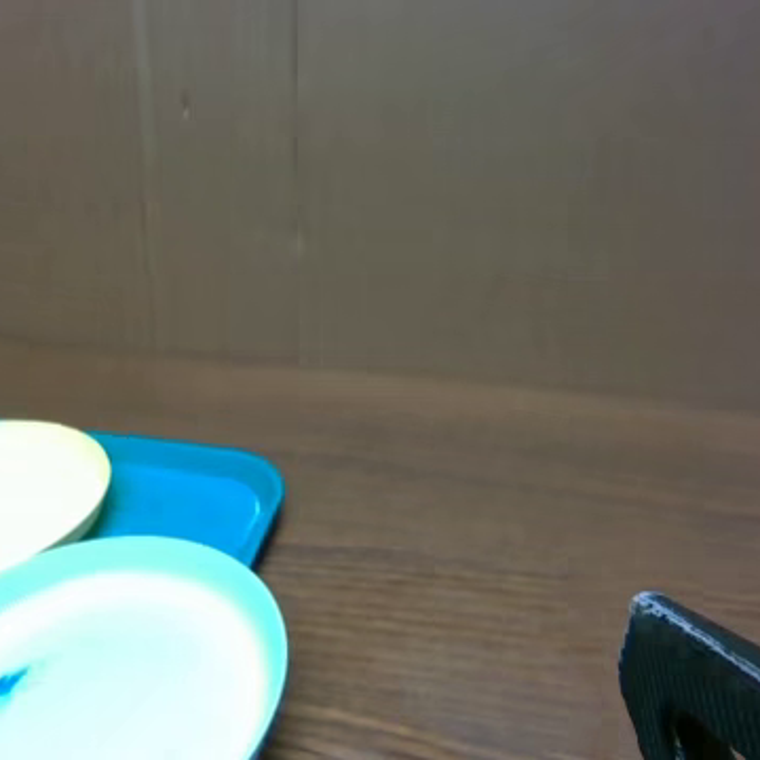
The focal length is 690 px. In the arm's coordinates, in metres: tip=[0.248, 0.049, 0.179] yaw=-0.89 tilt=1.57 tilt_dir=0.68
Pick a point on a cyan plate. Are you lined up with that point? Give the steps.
Cyan plate: pixel (119, 632)
Going straight down, the gripper lands: below the picture
Error right in the picture ≈ -0.090 m
Error up in the picture ≈ 0.182 m
Picture right, in the arm's axes = (cos(yaw), sin(yaw)) = (cos(-0.89), sin(-0.89)) = (0.629, -0.777)
Picture up, in the arm's axes = (-sin(yaw), cos(yaw)) = (0.777, 0.629)
Move = error right · picture right + error up · picture up = -0.090 · (0.629, -0.777) + 0.182 · (0.777, 0.629) = (0.085, 0.184) m
Target = tip + move = (0.248, 0.049) + (0.085, 0.184) = (0.333, 0.233) m
Length of the move = √(0.085² + 0.184²) = 0.203 m
Lined up (within 0.02 m)? 0.203 ≥ 0.02, so no
